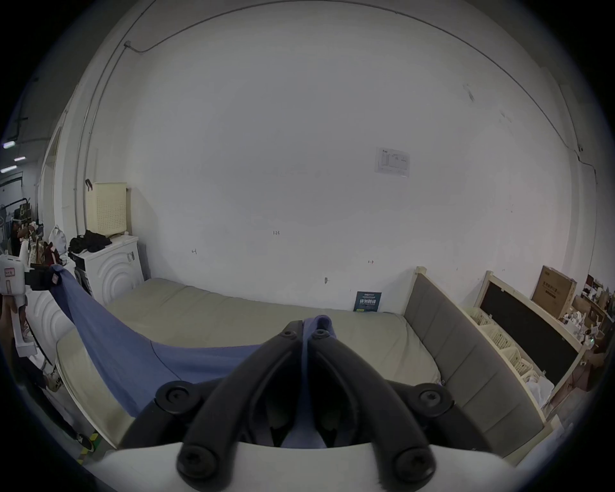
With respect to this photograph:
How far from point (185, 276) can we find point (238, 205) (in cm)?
78.1

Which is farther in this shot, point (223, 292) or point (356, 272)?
point (223, 292)

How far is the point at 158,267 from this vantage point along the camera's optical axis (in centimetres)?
129.5

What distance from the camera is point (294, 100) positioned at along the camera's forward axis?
35.59 inches

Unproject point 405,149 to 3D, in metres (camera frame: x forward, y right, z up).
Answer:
(0.928, 0.615, 0.603)

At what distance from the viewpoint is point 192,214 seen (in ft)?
3.760

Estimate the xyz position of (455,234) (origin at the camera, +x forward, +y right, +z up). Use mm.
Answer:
(1023, 1059, 85)

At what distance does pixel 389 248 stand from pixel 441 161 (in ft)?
2.335

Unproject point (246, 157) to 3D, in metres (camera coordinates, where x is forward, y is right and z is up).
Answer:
(1.023, -0.387, 0.563)

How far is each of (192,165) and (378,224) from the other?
1342 mm

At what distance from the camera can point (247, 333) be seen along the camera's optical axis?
2.821 feet

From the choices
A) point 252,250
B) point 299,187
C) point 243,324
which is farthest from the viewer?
point 252,250

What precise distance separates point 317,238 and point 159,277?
4.913ft

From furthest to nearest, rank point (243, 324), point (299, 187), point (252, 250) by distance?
point (252, 250) > point (299, 187) > point (243, 324)

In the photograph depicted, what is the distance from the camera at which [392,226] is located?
105.9cm

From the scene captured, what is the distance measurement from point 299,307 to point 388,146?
118.6cm

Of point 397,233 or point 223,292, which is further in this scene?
point 223,292

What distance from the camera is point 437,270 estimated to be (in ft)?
3.601

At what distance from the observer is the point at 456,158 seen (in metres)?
0.888

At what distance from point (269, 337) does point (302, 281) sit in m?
0.449

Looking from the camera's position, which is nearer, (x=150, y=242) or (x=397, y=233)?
(x=397, y=233)

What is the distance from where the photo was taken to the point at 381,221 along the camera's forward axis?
41.62 inches

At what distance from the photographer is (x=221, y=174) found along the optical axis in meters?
1.061
